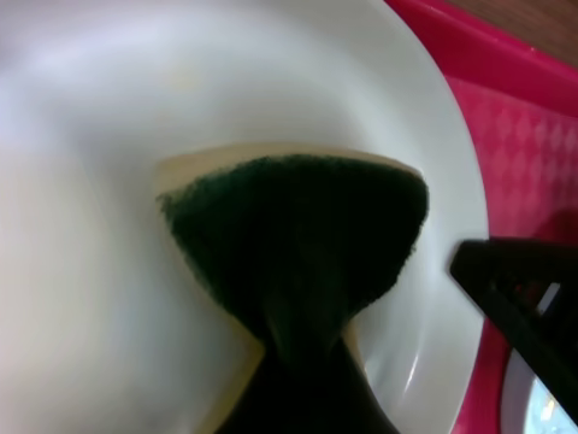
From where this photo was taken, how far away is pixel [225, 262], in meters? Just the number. 0.081
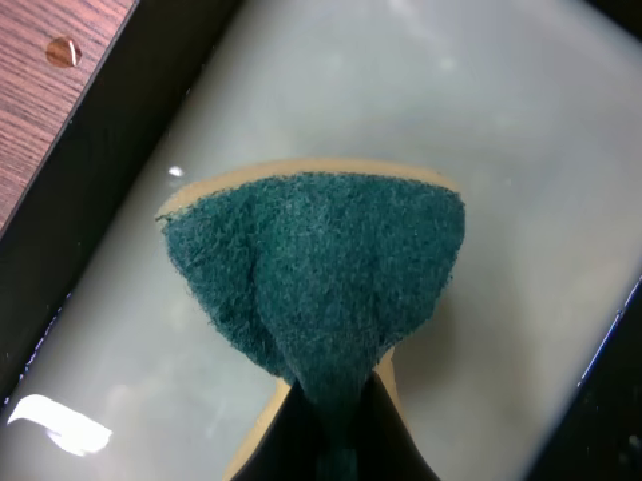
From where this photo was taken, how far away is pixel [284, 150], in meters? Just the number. 0.146
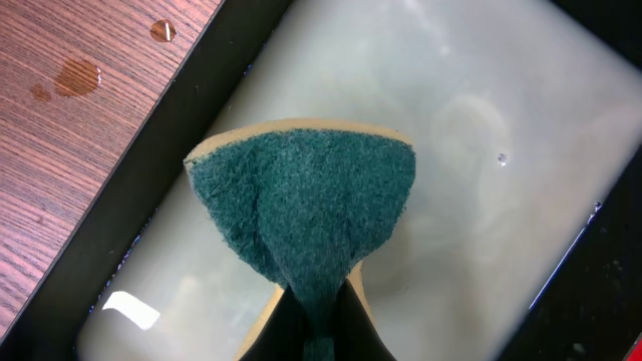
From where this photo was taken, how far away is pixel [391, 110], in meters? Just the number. 0.147
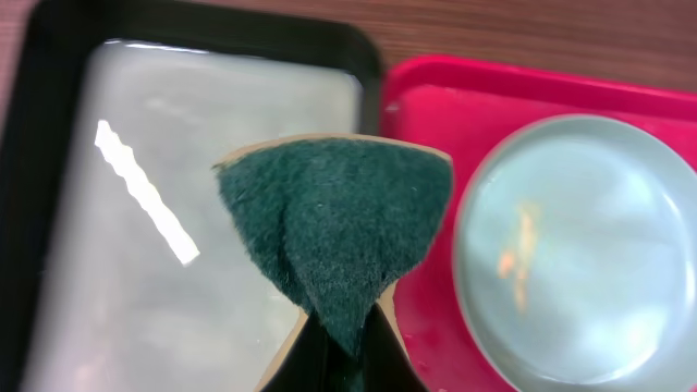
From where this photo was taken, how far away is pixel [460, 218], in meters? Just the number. 0.230
